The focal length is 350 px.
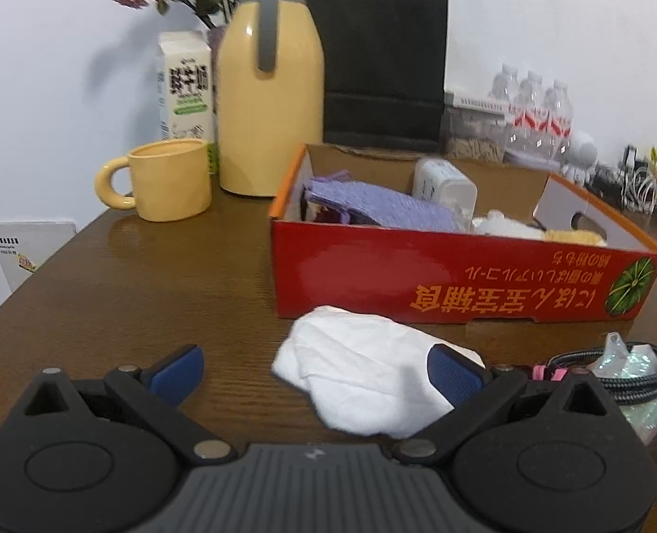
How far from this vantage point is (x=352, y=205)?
0.736 ft

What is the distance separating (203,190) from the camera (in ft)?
1.225

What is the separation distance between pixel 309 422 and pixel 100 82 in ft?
2.545

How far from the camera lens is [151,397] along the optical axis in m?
0.075

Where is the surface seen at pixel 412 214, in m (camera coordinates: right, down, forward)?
(0.067, -0.041, 0.273)

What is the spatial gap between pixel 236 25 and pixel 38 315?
1.220 feet

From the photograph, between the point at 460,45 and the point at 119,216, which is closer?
the point at 119,216

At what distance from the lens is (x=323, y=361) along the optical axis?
0.175m

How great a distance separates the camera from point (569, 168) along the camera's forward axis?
23.81 inches

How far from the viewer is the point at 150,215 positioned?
352mm

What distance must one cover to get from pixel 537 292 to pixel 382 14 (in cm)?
46.0

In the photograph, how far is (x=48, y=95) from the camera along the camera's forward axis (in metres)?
0.552

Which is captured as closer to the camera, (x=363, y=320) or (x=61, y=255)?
(x=363, y=320)

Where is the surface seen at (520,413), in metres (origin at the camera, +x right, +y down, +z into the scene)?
(0.054, 0.041, 0.082)

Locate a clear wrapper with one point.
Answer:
(654, 415)

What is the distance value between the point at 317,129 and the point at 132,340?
0.336m

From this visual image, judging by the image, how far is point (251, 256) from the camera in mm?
300

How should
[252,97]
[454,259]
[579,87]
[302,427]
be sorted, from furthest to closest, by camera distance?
[579,87]
[252,97]
[454,259]
[302,427]
